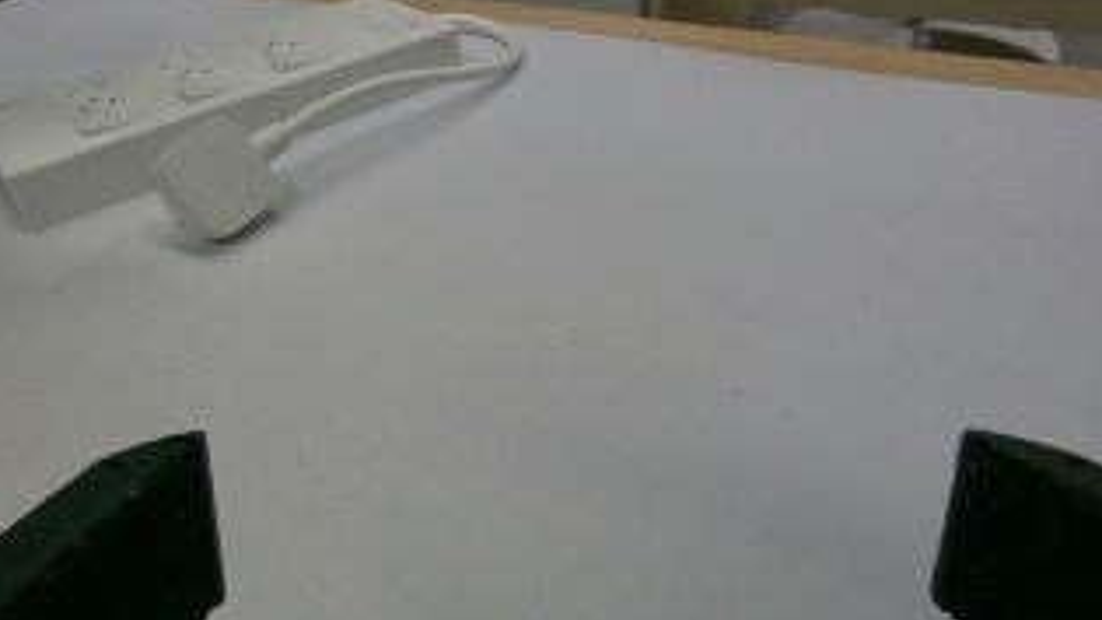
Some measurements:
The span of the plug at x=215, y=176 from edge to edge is 0.04 meters.
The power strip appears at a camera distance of 0.30 meters.
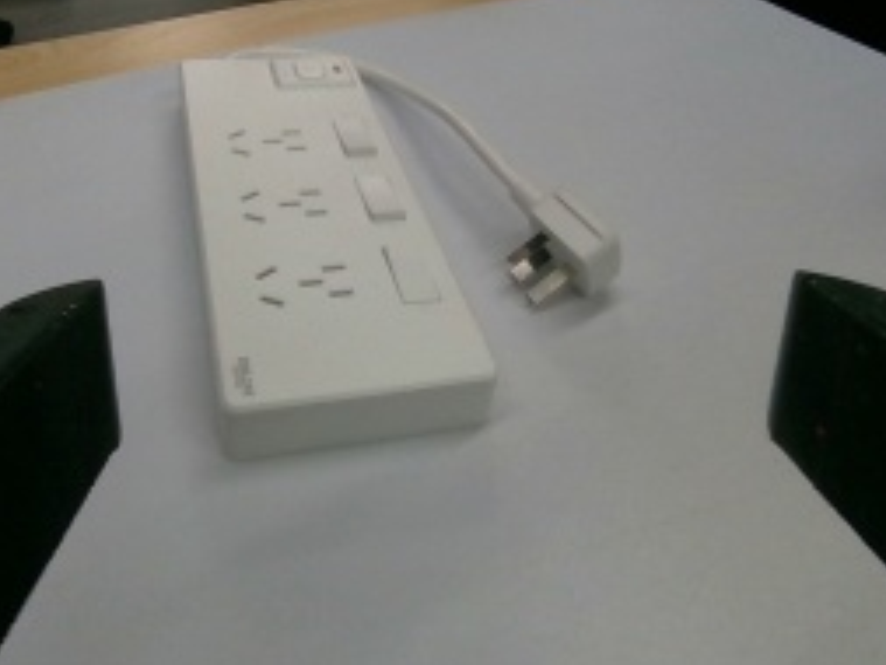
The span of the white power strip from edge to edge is 0.08 meters.
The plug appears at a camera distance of 0.28 meters.
